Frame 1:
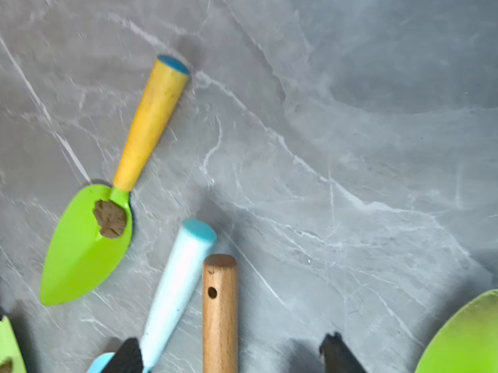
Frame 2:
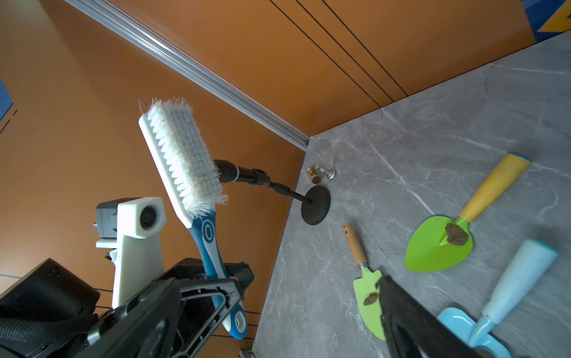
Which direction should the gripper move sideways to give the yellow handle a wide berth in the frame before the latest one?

right

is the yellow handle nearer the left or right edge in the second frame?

right

